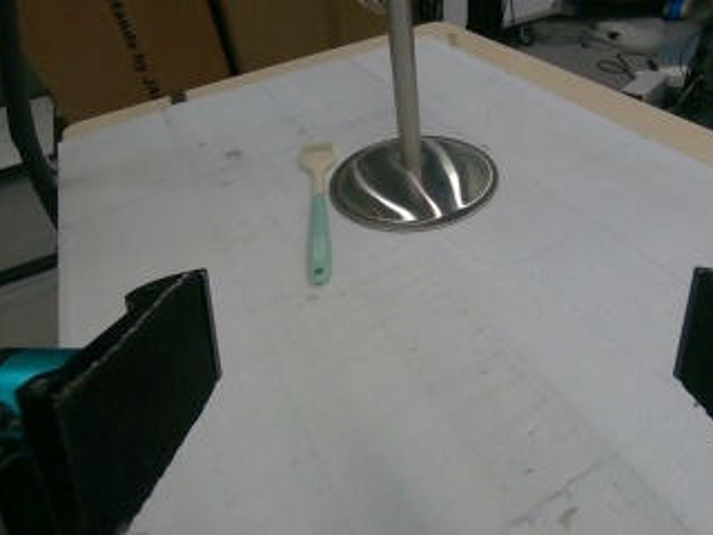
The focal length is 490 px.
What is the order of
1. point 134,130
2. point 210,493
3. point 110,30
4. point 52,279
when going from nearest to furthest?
point 210,493
point 134,130
point 52,279
point 110,30

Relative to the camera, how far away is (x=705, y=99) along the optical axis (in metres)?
1.397

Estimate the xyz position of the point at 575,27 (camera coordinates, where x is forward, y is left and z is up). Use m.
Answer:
(2.388, -1.126, 1.231)

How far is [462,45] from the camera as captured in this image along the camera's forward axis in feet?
2.262

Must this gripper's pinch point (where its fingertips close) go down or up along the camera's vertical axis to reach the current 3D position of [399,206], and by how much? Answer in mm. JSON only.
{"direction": "up", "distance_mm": 55}

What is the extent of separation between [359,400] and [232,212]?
0.225 m

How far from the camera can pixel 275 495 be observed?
238mm

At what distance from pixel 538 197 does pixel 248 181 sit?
0.260 meters

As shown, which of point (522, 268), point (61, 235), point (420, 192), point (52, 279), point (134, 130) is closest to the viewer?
point (522, 268)

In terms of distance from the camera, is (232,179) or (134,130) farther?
(134,130)

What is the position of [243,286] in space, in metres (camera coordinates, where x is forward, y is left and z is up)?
(0.355, 0.080, -0.014)

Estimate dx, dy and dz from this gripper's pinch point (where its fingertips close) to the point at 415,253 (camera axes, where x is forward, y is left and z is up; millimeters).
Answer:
(241, -26, 17)

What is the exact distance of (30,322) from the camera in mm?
1294

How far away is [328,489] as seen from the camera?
0.236 m

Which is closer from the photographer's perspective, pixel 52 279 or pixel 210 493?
pixel 210 493

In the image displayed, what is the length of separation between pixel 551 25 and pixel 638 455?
275.9 cm

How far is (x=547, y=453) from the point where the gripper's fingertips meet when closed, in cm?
16.4

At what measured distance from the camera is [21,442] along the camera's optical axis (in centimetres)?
5.3

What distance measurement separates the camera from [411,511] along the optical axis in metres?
0.221

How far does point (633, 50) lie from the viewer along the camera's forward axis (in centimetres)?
209.9

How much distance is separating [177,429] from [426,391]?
0.696ft

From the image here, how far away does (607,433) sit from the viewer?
0.231m

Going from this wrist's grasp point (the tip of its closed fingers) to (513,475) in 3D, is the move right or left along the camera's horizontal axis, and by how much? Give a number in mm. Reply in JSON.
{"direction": "right", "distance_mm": 57}

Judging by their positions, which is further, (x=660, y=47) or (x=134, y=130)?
(x=660, y=47)

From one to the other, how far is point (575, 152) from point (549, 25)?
2.482 meters

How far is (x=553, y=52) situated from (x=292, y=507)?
8.054ft

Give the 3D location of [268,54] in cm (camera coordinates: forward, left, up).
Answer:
(181.9, 32.3, 78.9)
